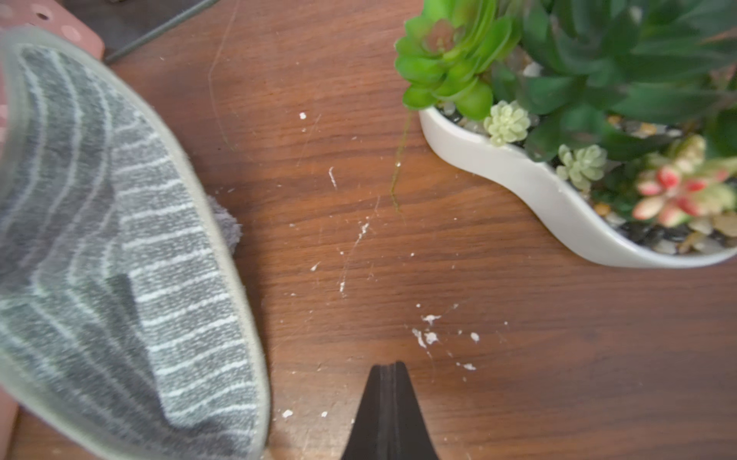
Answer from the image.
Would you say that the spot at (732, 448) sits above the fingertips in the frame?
no

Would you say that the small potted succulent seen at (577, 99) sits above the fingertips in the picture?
yes

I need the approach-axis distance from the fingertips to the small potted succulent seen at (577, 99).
around 39mm

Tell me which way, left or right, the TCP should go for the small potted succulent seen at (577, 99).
right

